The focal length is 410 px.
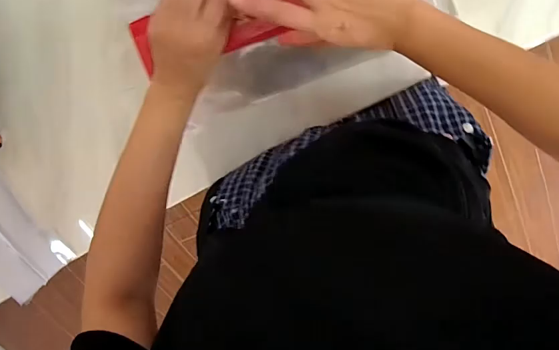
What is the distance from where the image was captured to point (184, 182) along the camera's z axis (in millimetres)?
636

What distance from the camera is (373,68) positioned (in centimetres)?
50.6

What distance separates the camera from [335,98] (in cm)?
53.1

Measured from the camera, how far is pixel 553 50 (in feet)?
3.642

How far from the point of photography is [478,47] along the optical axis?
285mm

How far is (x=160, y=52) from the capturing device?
345 mm

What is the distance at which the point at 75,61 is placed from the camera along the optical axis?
52.9cm

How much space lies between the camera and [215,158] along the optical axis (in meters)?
0.612

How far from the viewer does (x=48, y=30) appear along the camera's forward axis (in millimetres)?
507
